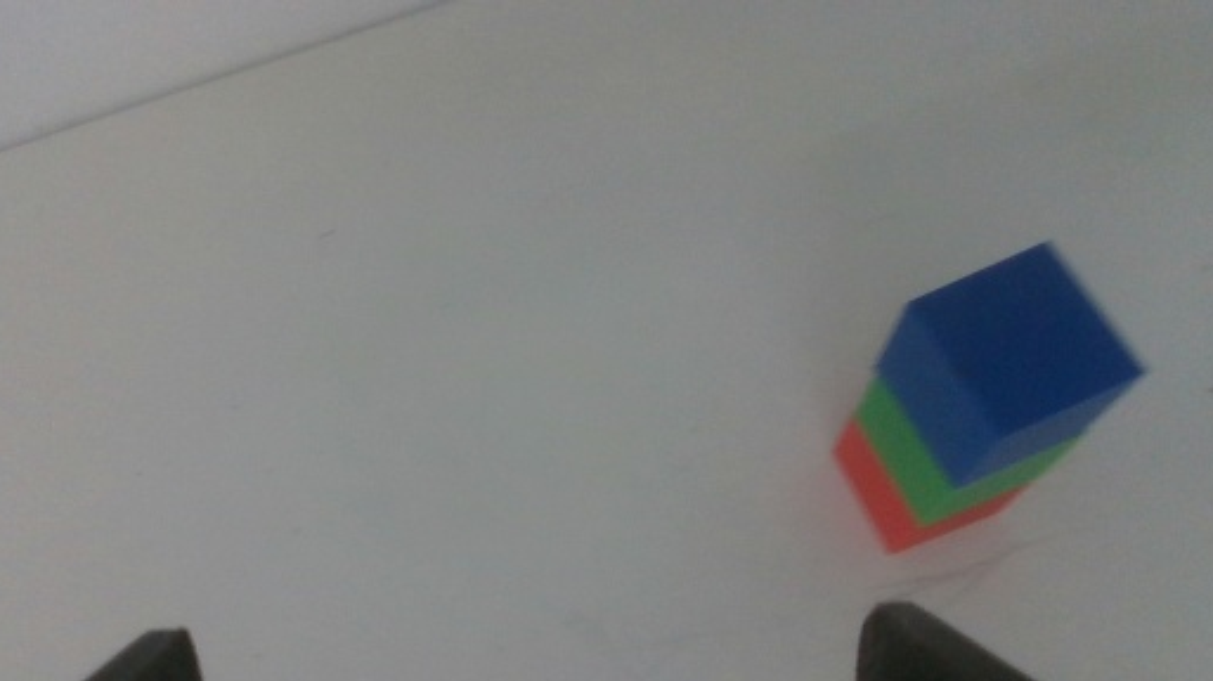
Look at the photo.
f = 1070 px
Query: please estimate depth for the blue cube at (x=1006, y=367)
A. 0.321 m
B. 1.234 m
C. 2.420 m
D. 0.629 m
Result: A
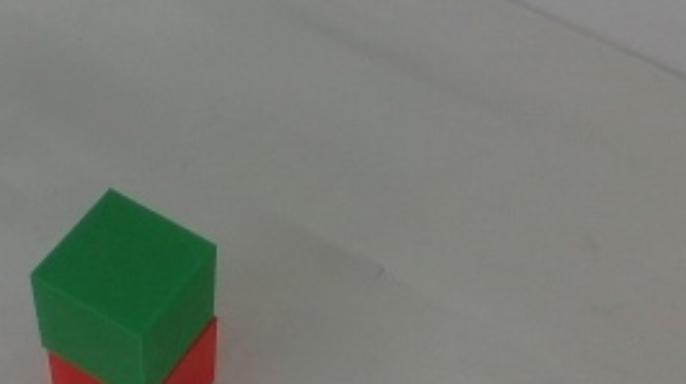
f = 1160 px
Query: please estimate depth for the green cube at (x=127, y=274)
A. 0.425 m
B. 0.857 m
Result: A
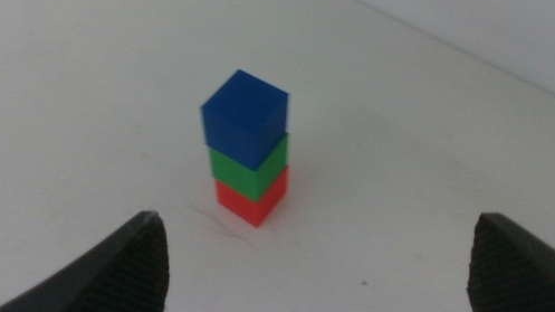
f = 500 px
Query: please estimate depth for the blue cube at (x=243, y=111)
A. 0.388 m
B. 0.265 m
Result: A
